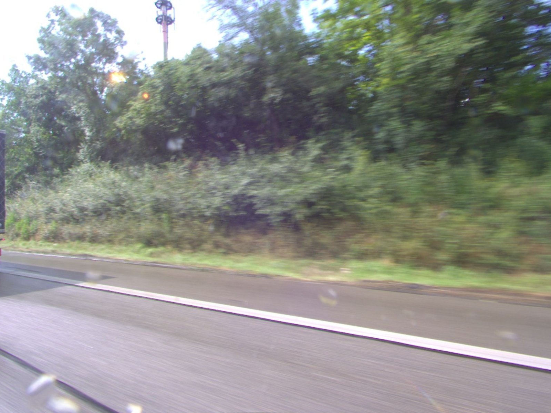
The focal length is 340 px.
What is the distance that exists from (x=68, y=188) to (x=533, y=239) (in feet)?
77.7

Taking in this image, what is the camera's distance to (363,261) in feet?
34.5

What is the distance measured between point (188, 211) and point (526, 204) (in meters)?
12.1

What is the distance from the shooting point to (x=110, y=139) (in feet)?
76.2

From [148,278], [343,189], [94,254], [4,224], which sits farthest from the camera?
[94,254]

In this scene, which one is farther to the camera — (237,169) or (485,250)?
(237,169)

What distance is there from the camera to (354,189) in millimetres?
12186

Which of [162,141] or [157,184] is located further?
[162,141]

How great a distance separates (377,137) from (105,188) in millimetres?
14621

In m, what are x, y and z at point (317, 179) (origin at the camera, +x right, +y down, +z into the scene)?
(1.41, -0.88, 11.65)

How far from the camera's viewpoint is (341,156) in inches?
537

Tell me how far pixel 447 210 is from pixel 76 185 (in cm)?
2417

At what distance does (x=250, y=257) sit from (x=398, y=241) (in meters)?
5.13

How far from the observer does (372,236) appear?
11005mm

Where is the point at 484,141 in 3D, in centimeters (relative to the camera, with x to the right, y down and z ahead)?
(751, -225, 1266)

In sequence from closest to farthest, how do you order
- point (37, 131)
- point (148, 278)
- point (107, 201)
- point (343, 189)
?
point (148, 278)
point (343, 189)
point (107, 201)
point (37, 131)

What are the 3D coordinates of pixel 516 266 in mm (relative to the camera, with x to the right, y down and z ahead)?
(5994, 1448, 8744)

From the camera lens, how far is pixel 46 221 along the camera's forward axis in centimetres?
2130

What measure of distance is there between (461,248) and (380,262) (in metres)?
2.16

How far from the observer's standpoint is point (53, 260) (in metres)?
11.8

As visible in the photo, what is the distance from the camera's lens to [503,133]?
12851 mm

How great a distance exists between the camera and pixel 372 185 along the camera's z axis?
11.4 meters
